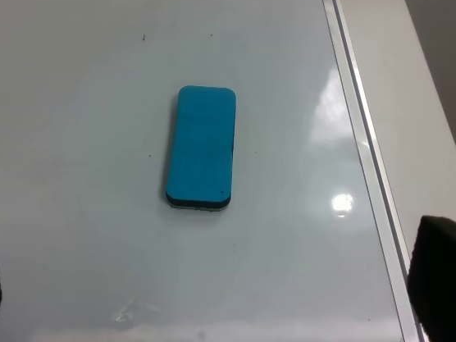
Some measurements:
In gripper-forward terms, how far away is the eraser @ x=201, y=147 from the tips (mm)? Reply in plain English.
267 millimetres.

